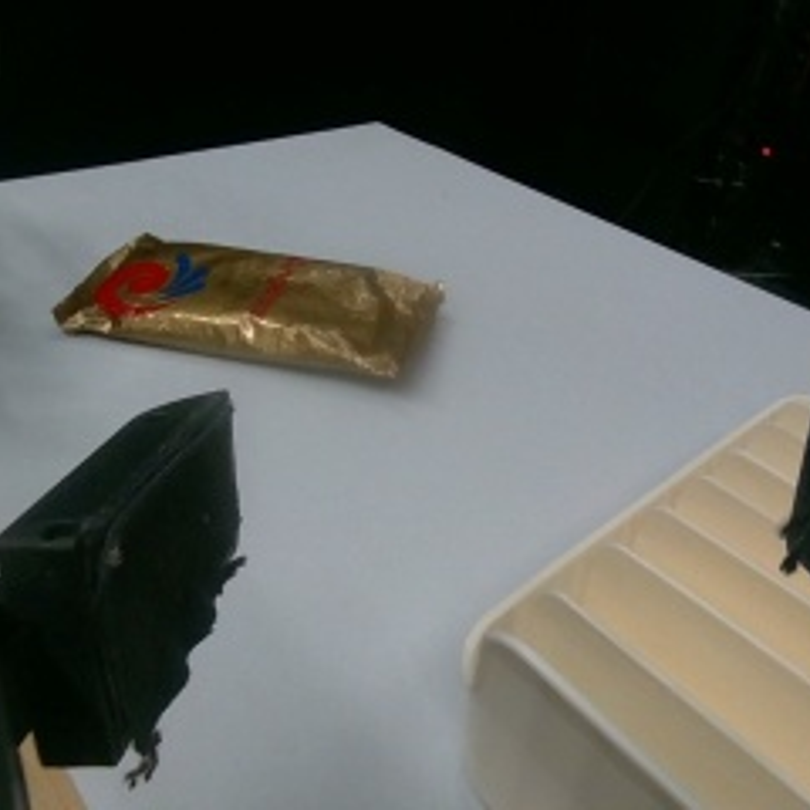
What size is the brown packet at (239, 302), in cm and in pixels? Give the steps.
Actual size ≈ 19.2 cm
Endpoints: (87, 279), (427, 331)
Apparent size = √((427 - 87)² + (331 - 279)²) = 344 px
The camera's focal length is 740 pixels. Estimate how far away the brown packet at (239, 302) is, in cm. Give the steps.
Depth = focal length × actual size / apparent size = 740 × 19.2 / 344 = 41.3 cm
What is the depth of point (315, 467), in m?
0.327
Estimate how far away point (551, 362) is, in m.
0.418
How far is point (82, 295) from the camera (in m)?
0.397
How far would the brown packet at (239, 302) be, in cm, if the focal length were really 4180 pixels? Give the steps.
Depth = focal length × actual size / apparent size = 4180 × 19.2 / 344 = 233.3 cm
